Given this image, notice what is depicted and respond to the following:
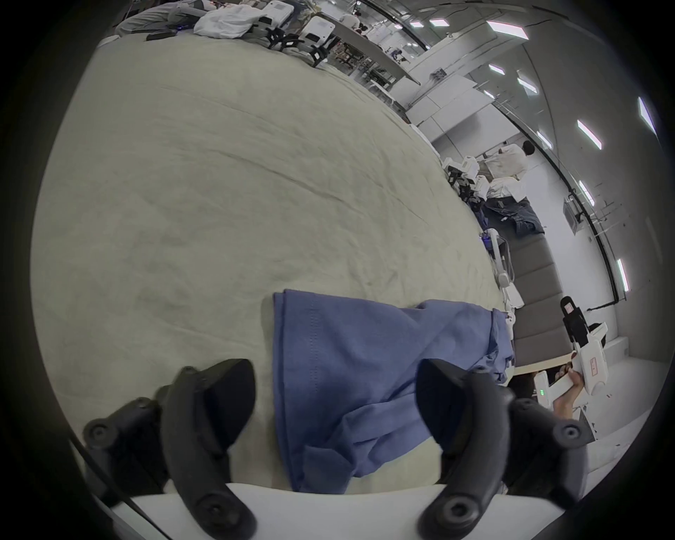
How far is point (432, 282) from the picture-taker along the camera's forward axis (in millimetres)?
262

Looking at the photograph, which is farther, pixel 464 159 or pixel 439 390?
pixel 464 159

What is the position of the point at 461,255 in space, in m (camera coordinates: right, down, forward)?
(0.294, -0.035, 0.418)

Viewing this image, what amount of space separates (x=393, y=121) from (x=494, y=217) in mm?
871

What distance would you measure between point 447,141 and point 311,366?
4279 mm

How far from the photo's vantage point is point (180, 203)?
0.317ft

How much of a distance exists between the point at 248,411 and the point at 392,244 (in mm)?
210

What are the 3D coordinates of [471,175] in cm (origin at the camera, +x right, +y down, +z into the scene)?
(62.4, -44.2, 72.8)

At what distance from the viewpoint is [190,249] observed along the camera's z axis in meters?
0.094

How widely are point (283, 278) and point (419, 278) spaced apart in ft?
0.584

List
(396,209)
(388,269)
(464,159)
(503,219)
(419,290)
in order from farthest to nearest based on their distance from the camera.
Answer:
1. (503,219)
2. (464,159)
3. (396,209)
4. (419,290)
5. (388,269)

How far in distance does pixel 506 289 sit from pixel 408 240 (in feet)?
3.204

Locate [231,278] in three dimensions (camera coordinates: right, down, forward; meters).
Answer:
(-0.062, 0.005, 0.105)

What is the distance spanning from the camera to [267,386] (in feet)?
0.310

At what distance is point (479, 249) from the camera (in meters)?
0.651

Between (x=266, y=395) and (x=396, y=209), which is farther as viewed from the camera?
(x=396, y=209)

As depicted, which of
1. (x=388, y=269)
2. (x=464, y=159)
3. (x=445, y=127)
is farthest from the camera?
(x=445, y=127)

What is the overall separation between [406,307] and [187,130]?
0.273m

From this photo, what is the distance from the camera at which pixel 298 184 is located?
0.166 meters

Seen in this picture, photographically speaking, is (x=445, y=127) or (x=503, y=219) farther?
(x=445, y=127)

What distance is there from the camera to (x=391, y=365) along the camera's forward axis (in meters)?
0.151

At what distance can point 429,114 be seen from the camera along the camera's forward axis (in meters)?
3.161

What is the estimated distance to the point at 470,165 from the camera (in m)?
0.714
